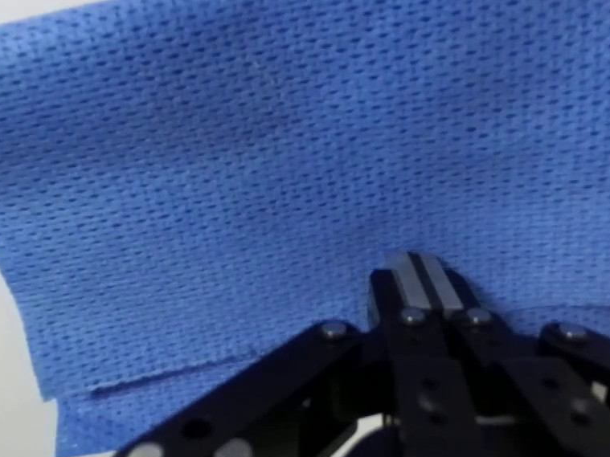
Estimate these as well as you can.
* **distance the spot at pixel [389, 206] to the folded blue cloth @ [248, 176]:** 40 millimetres.
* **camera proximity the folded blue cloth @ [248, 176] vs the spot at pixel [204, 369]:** The folded blue cloth @ [248, 176].
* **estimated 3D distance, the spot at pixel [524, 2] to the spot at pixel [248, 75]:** 69 millimetres.
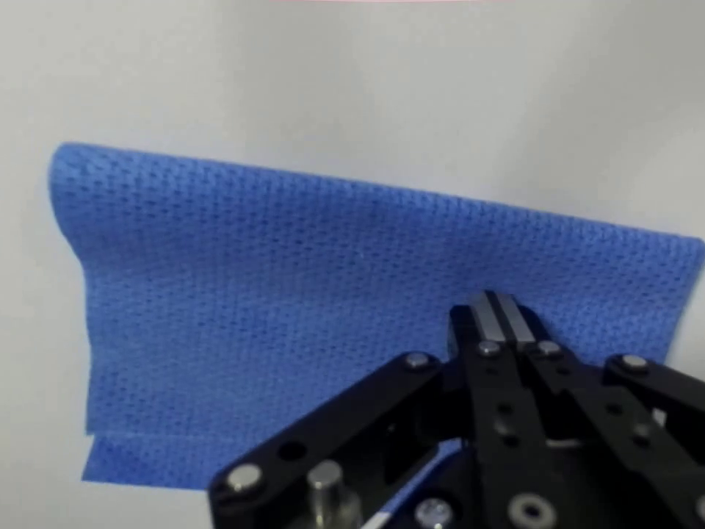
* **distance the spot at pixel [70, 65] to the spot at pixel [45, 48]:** 7 millimetres.
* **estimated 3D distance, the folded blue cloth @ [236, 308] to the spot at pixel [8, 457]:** 125 millimetres.
